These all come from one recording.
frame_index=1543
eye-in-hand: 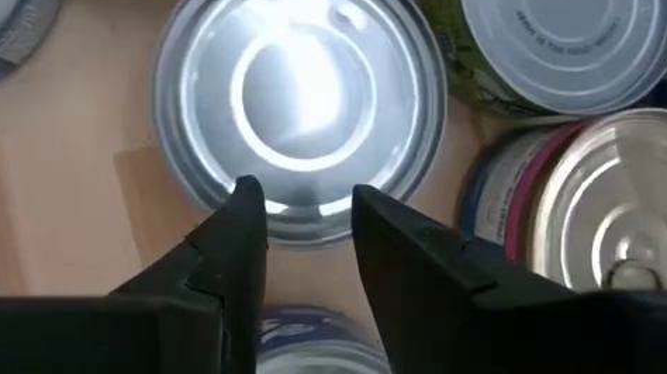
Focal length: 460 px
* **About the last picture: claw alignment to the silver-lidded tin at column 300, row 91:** 3 mm to the left / 19 mm up.
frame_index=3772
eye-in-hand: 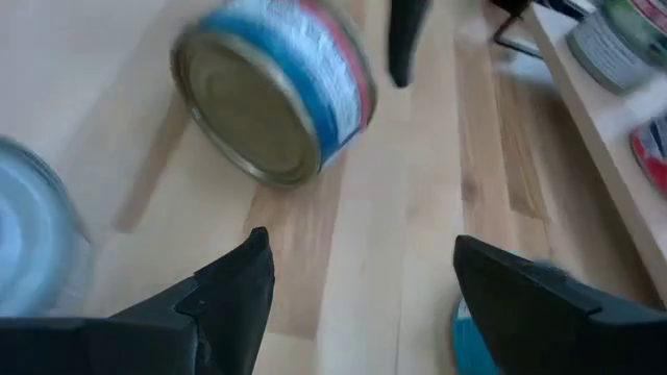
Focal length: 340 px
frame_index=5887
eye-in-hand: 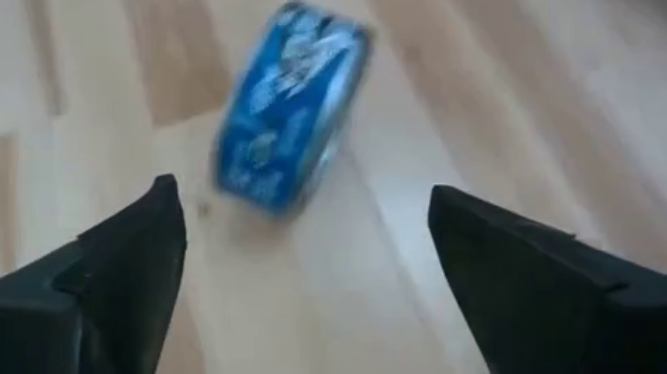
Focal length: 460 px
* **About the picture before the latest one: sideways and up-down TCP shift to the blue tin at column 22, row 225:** 108 mm to the left / 9 mm up.
